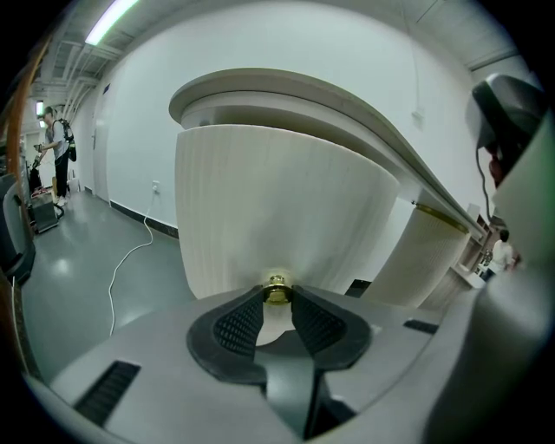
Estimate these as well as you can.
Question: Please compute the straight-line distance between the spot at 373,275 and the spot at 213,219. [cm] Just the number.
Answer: 109.4

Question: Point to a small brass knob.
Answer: 277,291

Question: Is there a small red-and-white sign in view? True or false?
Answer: false

